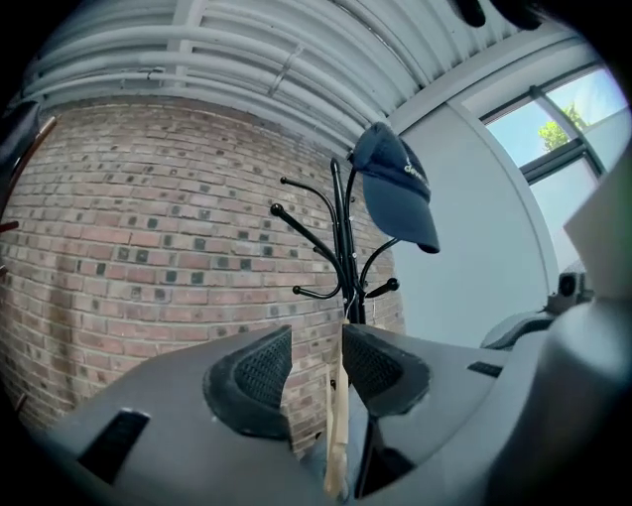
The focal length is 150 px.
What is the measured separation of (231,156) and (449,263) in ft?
4.953

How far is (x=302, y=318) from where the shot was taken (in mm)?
597

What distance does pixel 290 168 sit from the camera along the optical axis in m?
0.817

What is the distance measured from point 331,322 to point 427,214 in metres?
0.634

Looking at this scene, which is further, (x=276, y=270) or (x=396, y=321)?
(x=396, y=321)

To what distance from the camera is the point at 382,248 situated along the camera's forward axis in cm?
36.4

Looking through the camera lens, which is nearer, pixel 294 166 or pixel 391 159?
pixel 391 159

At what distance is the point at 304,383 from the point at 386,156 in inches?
30.24

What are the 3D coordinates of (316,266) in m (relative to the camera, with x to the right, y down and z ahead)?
(0.000, 0.065, 0.717)

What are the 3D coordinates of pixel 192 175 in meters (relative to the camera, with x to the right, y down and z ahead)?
(-0.517, -0.327, 0.485)

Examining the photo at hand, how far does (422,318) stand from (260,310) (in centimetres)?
117.5

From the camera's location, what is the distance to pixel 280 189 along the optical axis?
0.730 metres

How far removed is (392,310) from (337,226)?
3.095ft

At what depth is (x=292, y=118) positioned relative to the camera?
86.4cm

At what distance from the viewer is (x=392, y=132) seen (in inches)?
7.63

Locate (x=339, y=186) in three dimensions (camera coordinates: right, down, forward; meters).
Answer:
(0.068, -0.192, 0.405)

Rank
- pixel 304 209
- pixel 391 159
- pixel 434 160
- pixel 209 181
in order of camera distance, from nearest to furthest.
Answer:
pixel 391 159 < pixel 209 181 < pixel 304 209 < pixel 434 160

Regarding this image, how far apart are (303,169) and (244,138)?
39.7cm

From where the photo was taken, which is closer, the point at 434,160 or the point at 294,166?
the point at 294,166

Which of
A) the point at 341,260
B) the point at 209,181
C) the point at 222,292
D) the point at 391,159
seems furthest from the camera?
the point at 209,181

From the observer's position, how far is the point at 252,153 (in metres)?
0.692

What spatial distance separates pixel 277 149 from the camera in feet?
2.647

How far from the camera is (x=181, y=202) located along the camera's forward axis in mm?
439
